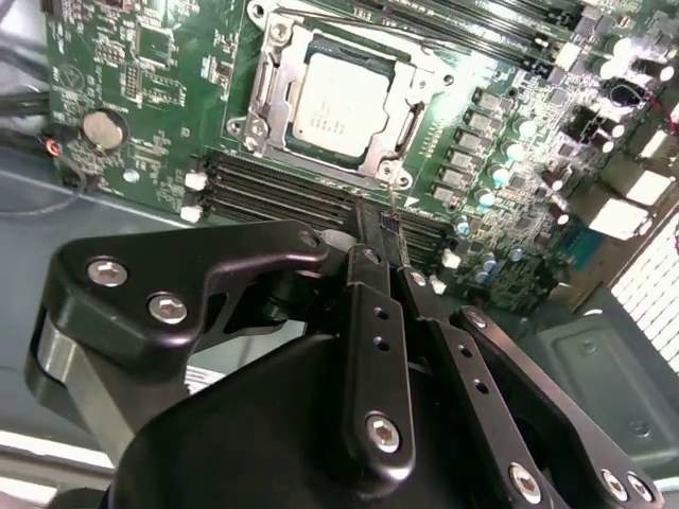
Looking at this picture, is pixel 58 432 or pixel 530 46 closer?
pixel 58 432

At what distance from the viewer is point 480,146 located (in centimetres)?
21.7

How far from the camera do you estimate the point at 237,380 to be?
0.232 ft

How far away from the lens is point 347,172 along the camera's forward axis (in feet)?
0.740

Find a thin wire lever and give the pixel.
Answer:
[372, 30]

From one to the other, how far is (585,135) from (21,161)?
1.014ft

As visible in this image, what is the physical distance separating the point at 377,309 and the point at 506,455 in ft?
0.125

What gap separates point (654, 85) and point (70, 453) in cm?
27.8

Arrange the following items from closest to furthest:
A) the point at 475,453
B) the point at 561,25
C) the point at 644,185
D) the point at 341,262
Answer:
1. the point at 475,453
2. the point at 341,262
3. the point at 561,25
4. the point at 644,185

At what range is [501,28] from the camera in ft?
0.611

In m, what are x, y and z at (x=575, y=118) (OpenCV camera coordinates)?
(0.118, -0.067, 0.207)

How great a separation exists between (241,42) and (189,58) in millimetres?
27

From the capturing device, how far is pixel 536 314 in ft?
0.863

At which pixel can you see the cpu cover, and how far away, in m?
(273, 85), 0.201 m

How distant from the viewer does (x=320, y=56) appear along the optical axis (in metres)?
0.192

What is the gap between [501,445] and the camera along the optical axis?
0.232ft

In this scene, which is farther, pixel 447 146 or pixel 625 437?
pixel 447 146

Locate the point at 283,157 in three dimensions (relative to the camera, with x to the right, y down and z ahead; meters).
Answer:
(-0.029, -0.051, 0.224)

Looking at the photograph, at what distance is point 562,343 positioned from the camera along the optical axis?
0.688 ft
